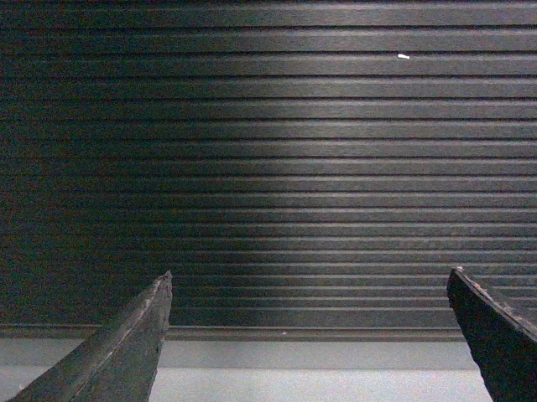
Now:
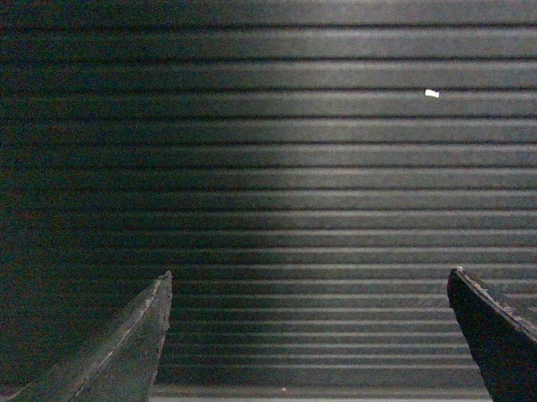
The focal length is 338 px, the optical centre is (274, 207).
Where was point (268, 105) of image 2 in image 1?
[275, 63]
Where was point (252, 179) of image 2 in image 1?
[262, 126]
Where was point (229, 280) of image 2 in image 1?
[241, 218]
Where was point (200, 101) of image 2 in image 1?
[221, 60]
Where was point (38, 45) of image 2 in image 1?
[98, 15]
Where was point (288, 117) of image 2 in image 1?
[290, 73]
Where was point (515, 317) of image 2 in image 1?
on the gripper
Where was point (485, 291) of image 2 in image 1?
on the gripper
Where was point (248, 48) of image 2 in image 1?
[260, 16]
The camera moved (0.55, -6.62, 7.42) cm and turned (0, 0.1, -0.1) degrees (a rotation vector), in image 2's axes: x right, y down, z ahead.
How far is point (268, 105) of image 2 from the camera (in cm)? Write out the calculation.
Match in image 1: (275, 63)
Lens distortion: small
Without the rotation = (275, 63) rotated by (0, -0.1, 0.1) degrees = (275, 63)
Parallax in y = 63 - 105 = -42 px
Pixels from centre = 63 - 207 = -144 px
Depth = (focal length * move down - pixels from centre * move ahead) / parallax = (338 * (-6.62) - (-144) * 7.42) / (-42) = (-2237.56 - (-1068.48)) / (-42) = -1169.08 / (-42) = 27.8 cm
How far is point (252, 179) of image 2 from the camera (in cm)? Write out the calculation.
Match in image 1: (262, 126)
Lens distortion: small
Without the rotation = (262, 126) rotated by (0, -0.1, 0.1) degrees = (262, 126)
Parallax in y = 126 - 179 = -53 px
Pixels from centre = 126 - 207 = -81 px
Depth = (focal length * move down - pixels from centre * move ahead) / parallax = (338 * (-6.62) - (-81) * 7.42) / (-53) = (-2237.56 - (-601.02)) / (-53) = -1636.54 / (-53) = 30.9 cm
